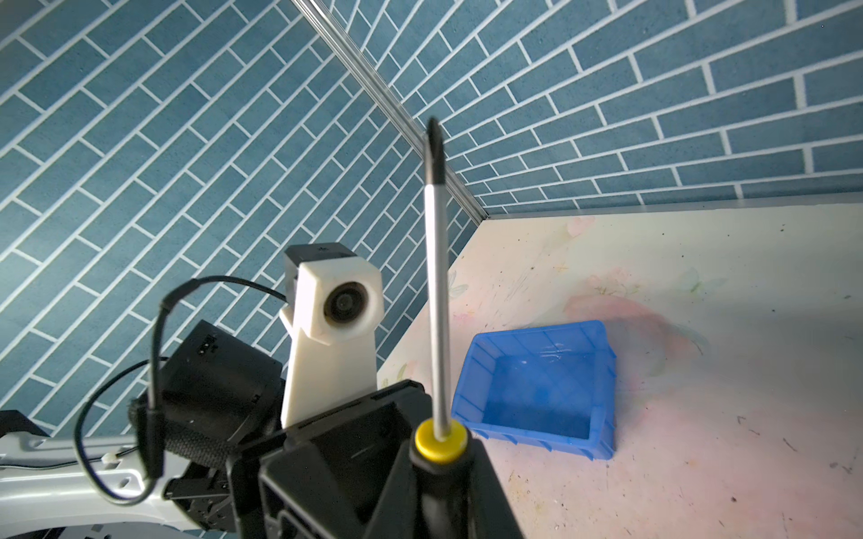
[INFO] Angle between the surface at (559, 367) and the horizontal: 1°
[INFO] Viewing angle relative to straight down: 66°
